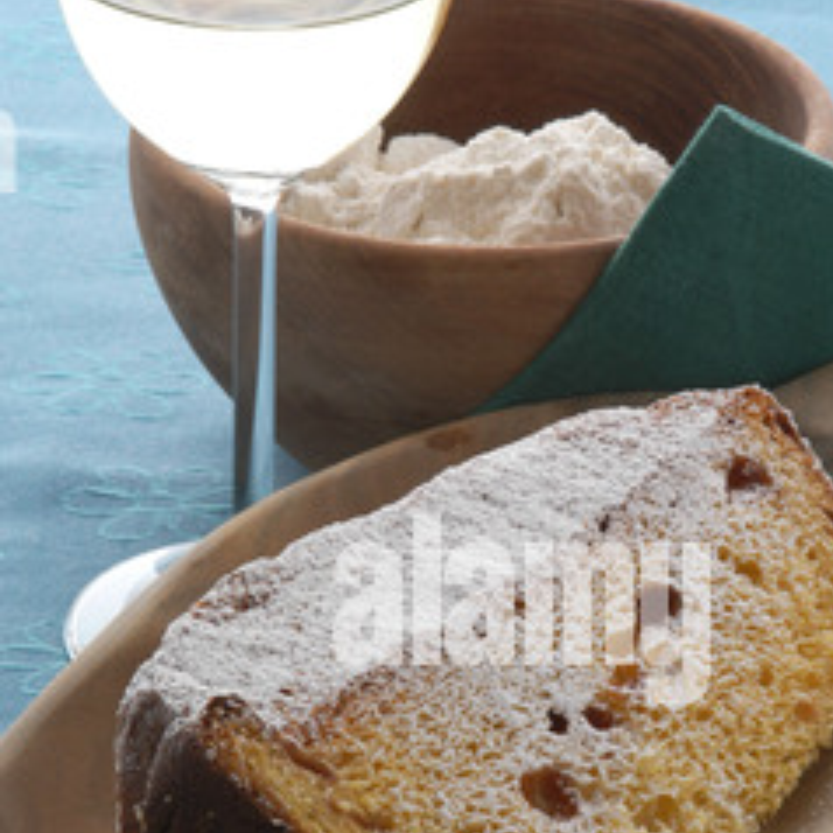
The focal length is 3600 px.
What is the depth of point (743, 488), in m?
0.854
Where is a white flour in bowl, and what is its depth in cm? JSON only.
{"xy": [488, 187], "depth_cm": 91.3}
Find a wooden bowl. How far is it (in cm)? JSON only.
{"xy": [467, 295], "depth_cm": 88.4}
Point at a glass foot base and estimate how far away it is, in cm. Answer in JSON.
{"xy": [113, 593], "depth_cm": 89.5}
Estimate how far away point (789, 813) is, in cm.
81.0
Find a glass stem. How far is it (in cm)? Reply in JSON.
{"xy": [253, 337], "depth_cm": 87.1}
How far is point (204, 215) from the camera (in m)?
0.897
